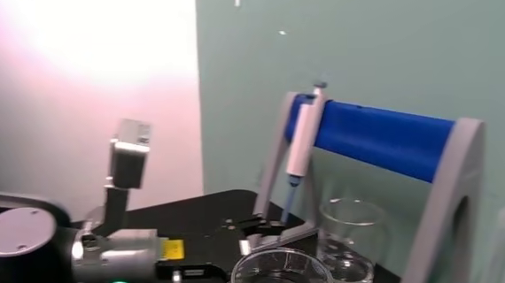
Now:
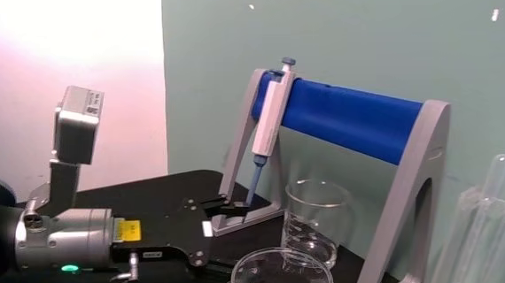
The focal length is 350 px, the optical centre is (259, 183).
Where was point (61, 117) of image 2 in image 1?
[117, 147]
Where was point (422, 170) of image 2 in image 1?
[457, 187]
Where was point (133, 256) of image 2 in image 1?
[176, 273]
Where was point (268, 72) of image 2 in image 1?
[299, 95]
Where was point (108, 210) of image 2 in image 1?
[154, 231]
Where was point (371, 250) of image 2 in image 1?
[408, 268]
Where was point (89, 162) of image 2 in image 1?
[138, 186]
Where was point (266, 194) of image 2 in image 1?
[300, 213]
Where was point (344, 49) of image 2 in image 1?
[374, 70]
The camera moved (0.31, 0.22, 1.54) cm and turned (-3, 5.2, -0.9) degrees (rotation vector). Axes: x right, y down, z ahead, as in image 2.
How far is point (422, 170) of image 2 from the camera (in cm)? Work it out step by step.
Match in image 1: (457, 187)
Lens distortion: small
Corrected for the turn = (457, 187) rotated by (3, -5.2, 0.9) degrees = (417, 172)
Parallax in x = 417 - 422 = -5 px, too small to triangulate
Depth by eye ≈ 35.3 cm
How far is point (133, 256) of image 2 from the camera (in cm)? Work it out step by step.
Match in image 1: (176, 273)
Lens distortion: small
Corrected for the turn = (176, 273) rotated by (3, -5.2, 0.9) degrees = (142, 254)
Parallax in x = 142 - 133 = 9 px, too small to triangulate
Depth by eye ≈ 32.6 cm
